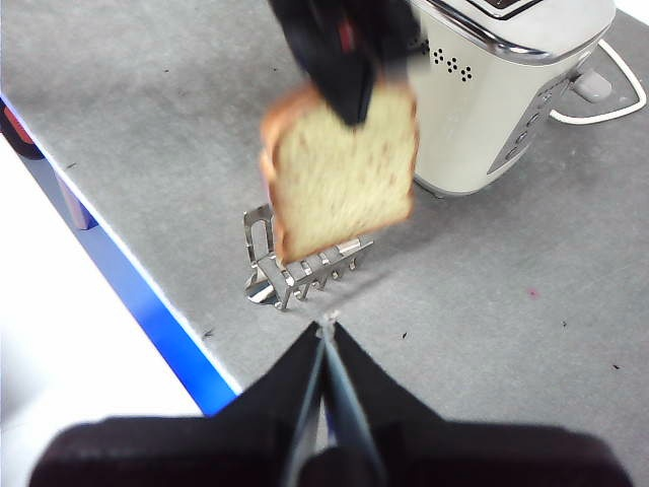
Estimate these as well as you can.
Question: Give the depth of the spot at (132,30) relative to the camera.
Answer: 542 mm.

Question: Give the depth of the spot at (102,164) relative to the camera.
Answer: 440 mm.

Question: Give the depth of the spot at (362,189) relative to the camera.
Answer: 276 mm.

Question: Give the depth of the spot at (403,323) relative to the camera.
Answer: 395 mm.

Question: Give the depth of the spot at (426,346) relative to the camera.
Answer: 387 mm.

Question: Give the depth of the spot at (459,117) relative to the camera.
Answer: 375 mm.

